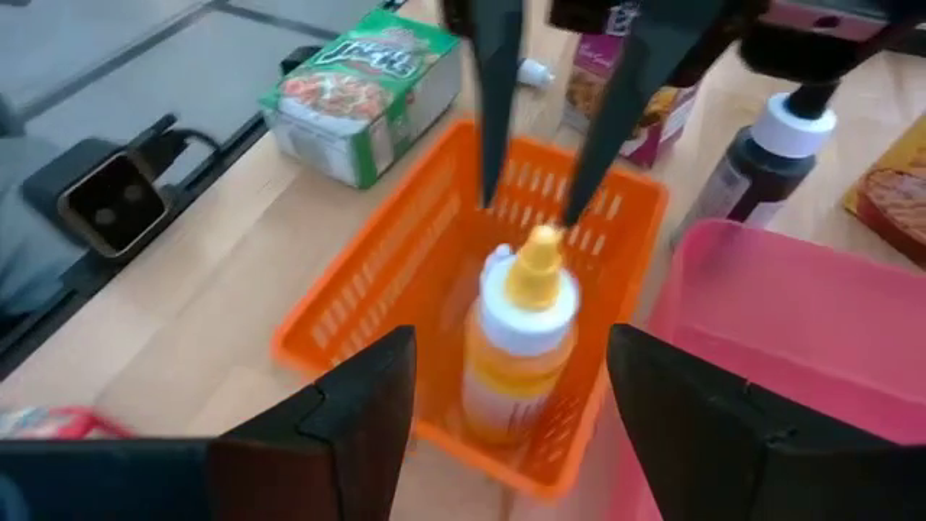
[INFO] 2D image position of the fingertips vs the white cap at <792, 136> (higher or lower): lower
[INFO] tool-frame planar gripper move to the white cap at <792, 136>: right: 121 mm, up: 37 mm
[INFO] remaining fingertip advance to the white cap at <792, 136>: 99 mm
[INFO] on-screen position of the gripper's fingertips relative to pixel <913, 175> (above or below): below
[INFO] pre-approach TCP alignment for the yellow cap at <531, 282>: right: 6 mm, up: 8 mm
